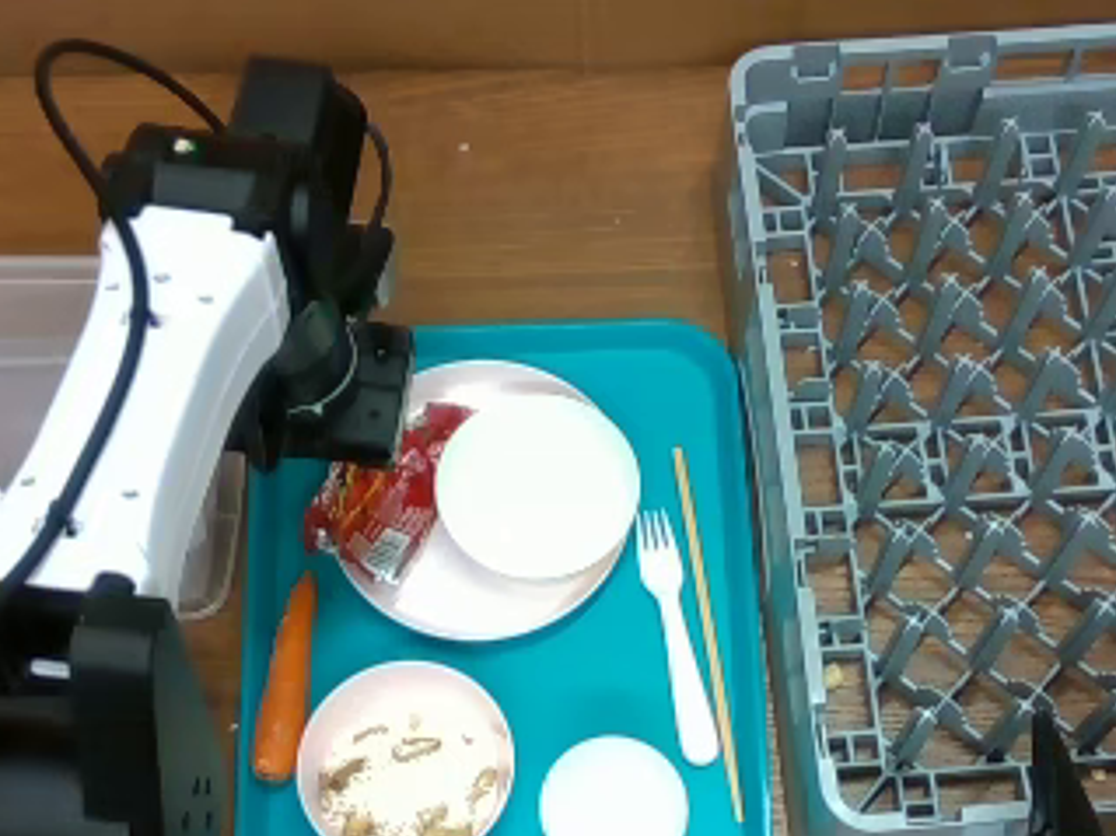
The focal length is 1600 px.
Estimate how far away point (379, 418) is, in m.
0.785
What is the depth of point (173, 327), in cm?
56.7
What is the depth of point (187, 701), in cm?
52.4
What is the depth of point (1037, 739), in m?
0.739
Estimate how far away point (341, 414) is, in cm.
78.6
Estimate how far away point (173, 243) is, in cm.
59.1
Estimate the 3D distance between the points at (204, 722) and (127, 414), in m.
0.108
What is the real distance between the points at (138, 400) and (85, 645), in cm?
10.2
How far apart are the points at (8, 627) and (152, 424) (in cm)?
8.3
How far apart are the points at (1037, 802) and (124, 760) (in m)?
0.427
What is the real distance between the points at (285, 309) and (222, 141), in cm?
6.9
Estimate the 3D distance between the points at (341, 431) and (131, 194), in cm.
19.8
